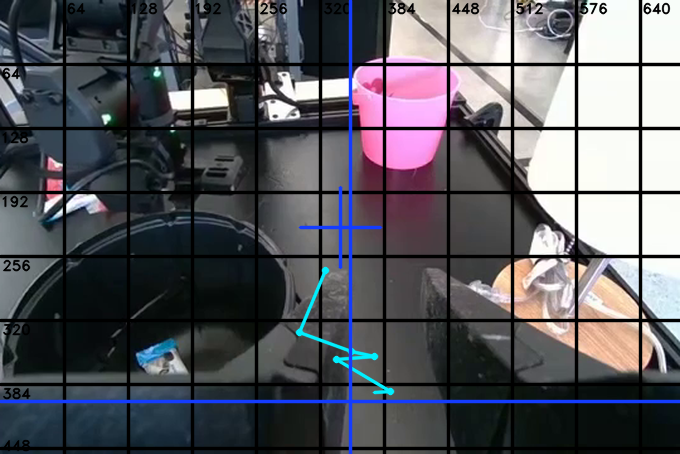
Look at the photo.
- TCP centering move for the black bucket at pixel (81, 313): left by 205 millimetres, then down by 111 millimetres
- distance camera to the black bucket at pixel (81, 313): 300 millimetres
